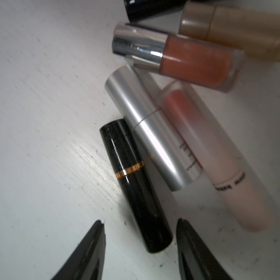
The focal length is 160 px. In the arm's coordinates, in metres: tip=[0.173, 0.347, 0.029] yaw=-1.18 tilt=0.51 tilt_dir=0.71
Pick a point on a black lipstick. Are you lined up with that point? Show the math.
Black lipstick: pixel (133, 184)
Where the gripper would land: (140, 227)
Gap right in the image ≈ -0.005 m
Gap up in the image ≈ 0.024 m
Image right, in the arm's axes = (cos(yaw), sin(yaw)) = (cos(-1.18), sin(-1.18)) = (0.381, -0.925)
Image up, in the arm's axes = (-sin(yaw), cos(yaw)) = (0.925, 0.381)
Move = gap right × image right + gap up × image up = -0.005 × (0.381, -0.925) + 0.024 × (0.925, 0.381) = (0.020, 0.014) m
Goal = tip + move = (0.173, 0.347) + (0.020, 0.014) = (0.193, 0.361) m
Distance to move = √(0.020² + 0.014²) = 0.024 m
Lined up (within 0.02 m)? 0.024 ≥ 0.02, so no
